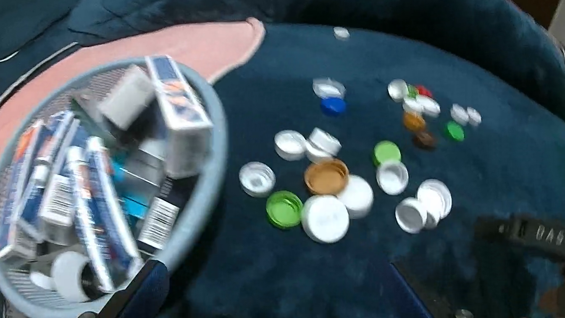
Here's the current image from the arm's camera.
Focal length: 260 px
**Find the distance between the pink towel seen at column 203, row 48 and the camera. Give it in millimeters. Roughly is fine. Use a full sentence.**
In this image, the depth of the pink towel seen at column 203, row 48 is roughly 381 millimetres.

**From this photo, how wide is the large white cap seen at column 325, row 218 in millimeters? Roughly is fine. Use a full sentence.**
To fit around the large white cap seen at column 325, row 218, the fingers should spread 40 millimetres.

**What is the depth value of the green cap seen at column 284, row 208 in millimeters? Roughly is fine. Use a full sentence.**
The camera sees the green cap seen at column 284, row 208 at a depth of 216 millimetres.

